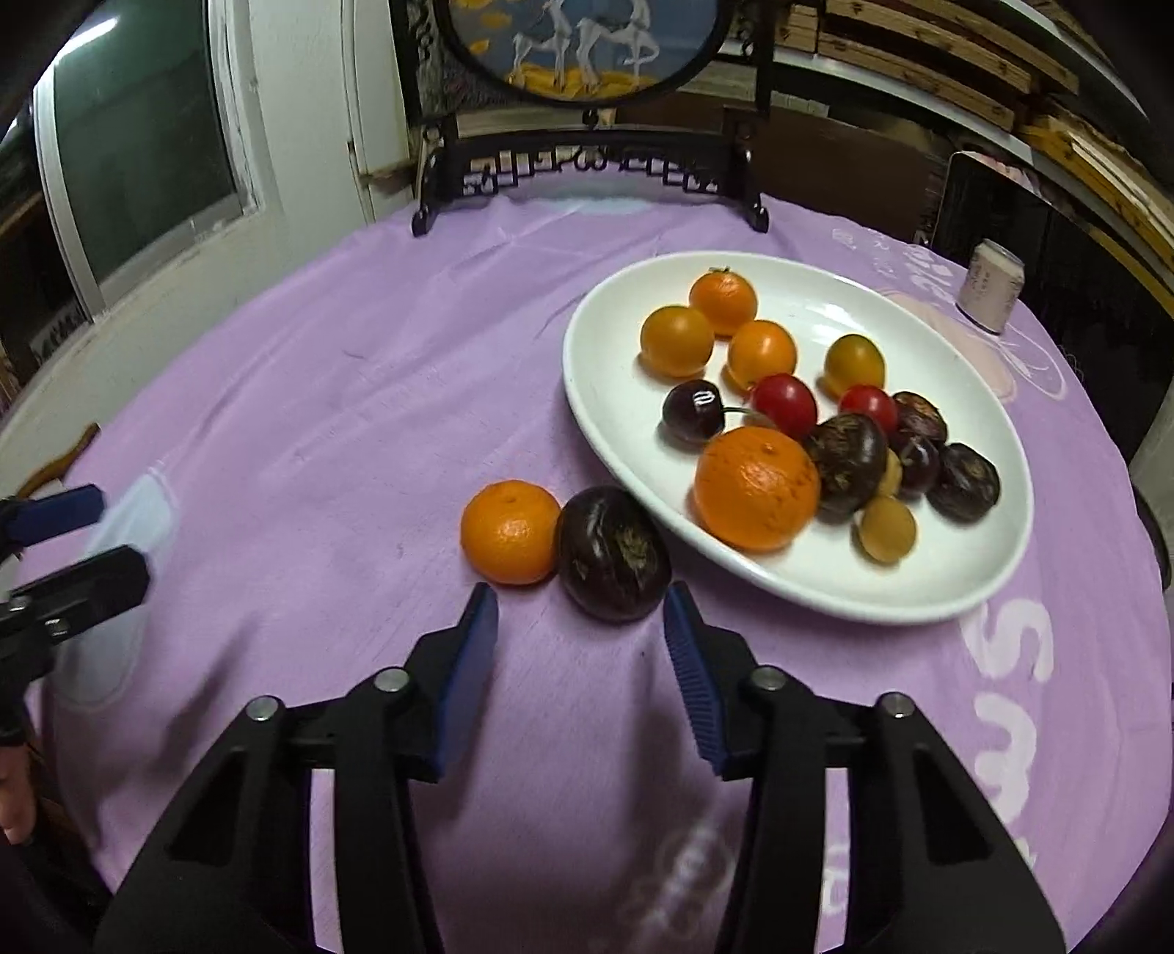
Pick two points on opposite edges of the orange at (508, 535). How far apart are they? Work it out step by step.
True size ≈ 3.7 cm
Opposite edges: (503, 585), (514, 479)
Apparent size = √((514 − 503)² + (585 − 479)²) = 107 px
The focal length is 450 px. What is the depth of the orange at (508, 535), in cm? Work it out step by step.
Distance = focal length × true size / apparent size = 450 × 3.7 / 107 = 15.6 cm
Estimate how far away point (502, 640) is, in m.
0.15
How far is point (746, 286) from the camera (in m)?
0.23
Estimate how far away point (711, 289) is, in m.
0.23
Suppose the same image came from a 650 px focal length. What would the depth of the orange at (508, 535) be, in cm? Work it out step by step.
Distance = focal length × true size / apparent size = 650 × 3.7 / 107 = 22.5 cm
